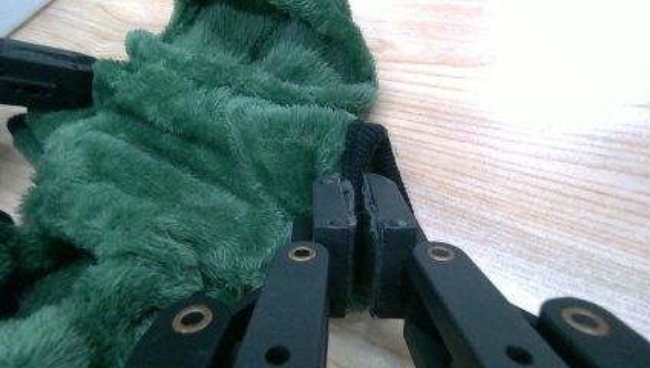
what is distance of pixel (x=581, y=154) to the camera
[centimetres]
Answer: 11.3
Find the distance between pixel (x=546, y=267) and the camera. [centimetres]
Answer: 9.7
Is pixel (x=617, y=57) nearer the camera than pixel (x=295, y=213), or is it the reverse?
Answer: pixel (x=295, y=213)
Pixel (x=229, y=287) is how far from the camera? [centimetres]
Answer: 9.4
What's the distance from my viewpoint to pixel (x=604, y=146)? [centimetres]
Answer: 11.3
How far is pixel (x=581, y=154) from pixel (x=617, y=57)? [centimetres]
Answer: 5.1
